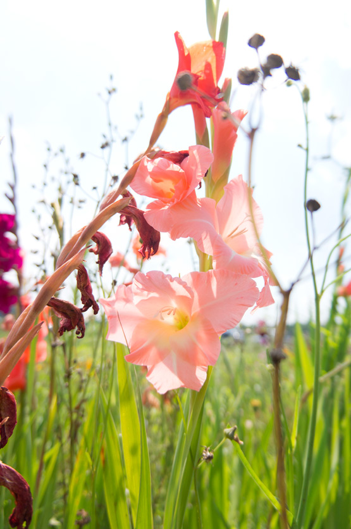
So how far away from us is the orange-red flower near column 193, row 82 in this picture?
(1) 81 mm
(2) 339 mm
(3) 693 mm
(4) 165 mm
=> (2)
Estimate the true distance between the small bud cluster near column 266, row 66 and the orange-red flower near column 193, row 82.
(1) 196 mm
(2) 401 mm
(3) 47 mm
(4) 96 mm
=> (3)
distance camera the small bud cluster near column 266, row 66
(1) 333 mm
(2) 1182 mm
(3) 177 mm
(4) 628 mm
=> (1)
